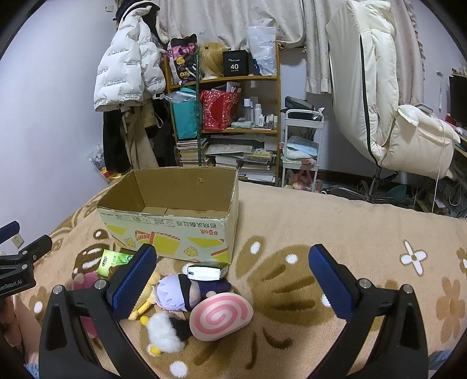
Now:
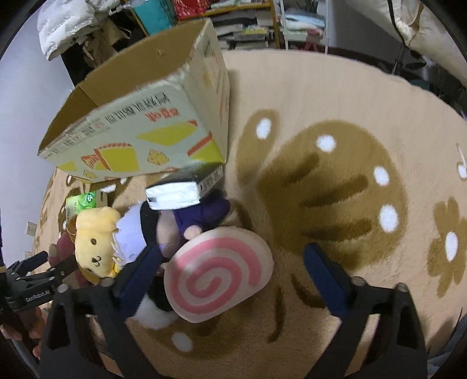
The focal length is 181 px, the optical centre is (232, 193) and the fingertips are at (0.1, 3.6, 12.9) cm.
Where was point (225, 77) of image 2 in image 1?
[237, 210]
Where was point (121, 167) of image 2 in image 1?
[161, 249]
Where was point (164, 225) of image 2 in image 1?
[193, 288]
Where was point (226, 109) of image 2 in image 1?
[234, 231]
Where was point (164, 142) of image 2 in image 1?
[201, 245]
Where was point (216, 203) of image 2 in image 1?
[224, 283]
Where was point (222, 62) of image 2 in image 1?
[237, 197]
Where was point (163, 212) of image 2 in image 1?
[193, 281]
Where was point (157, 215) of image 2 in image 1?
[190, 282]
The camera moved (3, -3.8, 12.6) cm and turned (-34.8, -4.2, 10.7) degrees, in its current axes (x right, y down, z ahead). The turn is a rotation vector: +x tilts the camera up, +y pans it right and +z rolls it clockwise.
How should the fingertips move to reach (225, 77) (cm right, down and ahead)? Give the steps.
Match in image 1: (237, 210)
Lens distortion: large, but it mostly cancels out here
Without the rotation = (237, 210) rotated by (34.8, 4.2, -10.7) degrees = (244, 88)
Disparity in x = 244 − 225 = 19 px
Pixels from centre = 244 − 232 = 12 px
Depth = (focal length × move right − pixels from centre × move ahead) / disparity = (181 × 3 − 12 × 12.6) / 19 = (543 − 151.2) / 19 = 391.8 / 19 = 20.6 cm
Right of the camera ≈ -1.0 cm
Down from the camera ≈ -15.5 cm
Offset = (right, down, depth) − fingertips = (-1.0, -15.5, 20.6) − (0.1, 3.6, 12.9) = (-1.1, -19.1, 7.7) cm
Between the fingers? no
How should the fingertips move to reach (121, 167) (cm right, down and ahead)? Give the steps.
Match in image 1: (161, 249)
Lens distortion: too large to triangulate
Depth ≈ 18.1 cm
Right of the camera ≈ -13.0 cm
Down from the camera ≈ -3.0 cm
Offset = (right, down, depth) − fingertips = (-13.0, -3.0, 18.1) − (0.1, 3.6, 12.9) = (-13.1, -6.6, 5.2) cm
Between the fingers? no
